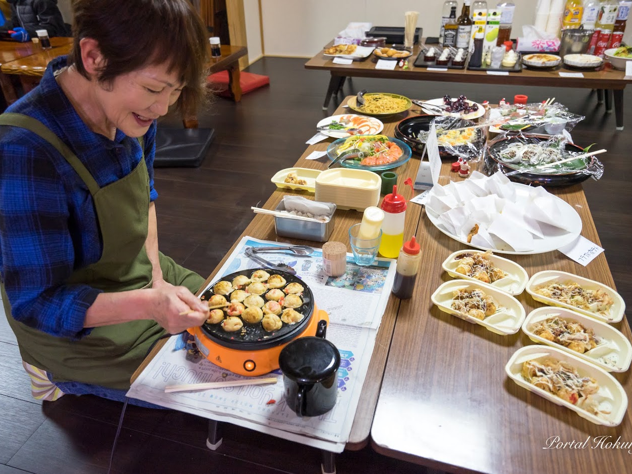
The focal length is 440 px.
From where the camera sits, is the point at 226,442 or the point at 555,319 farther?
the point at 226,442

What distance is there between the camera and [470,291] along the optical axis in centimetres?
113

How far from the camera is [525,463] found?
79 centimetres

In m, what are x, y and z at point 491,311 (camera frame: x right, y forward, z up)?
(0.43, 1.08, -0.18)

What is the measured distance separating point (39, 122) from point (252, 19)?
522 centimetres

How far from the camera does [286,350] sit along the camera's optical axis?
86cm

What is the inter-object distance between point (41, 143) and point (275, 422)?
0.75 metres

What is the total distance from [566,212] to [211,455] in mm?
1397

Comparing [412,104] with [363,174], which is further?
[412,104]

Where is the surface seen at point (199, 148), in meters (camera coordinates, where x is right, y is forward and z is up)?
(-0.91, 3.43, 0.70)

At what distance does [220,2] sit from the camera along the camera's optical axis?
5077 mm

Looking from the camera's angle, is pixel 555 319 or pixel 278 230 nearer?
pixel 555 319

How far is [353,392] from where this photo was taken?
0.92m

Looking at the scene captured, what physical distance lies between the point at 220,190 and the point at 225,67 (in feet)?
5.10

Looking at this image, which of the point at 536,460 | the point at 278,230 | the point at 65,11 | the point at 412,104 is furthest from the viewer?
the point at 65,11

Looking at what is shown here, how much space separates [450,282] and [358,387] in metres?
0.39

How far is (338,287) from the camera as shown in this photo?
119 centimetres

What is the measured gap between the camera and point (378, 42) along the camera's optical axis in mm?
3878

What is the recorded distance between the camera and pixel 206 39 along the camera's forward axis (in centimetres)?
96

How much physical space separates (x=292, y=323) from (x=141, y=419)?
935 mm

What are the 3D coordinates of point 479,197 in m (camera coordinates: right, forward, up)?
(0.53, 1.45, 0.13)

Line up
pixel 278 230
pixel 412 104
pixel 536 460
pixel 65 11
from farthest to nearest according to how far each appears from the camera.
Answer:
pixel 65 11 → pixel 412 104 → pixel 278 230 → pixel 536 460

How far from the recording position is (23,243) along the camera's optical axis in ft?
2.91
